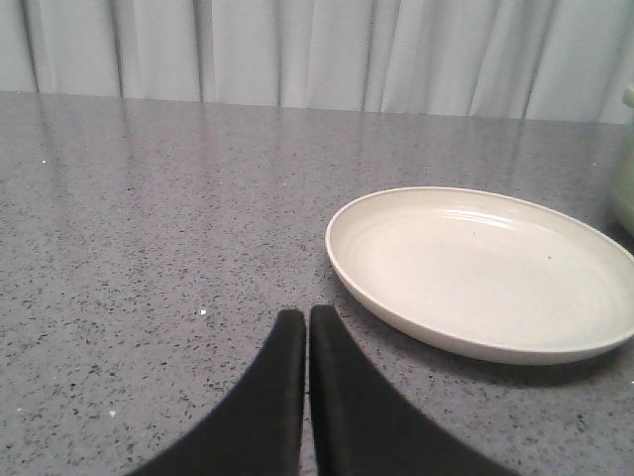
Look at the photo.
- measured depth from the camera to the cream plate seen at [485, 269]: 33.8 centimetres
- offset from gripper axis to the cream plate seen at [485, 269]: 12.7 centimetres to the right; 8.5 centimetres down
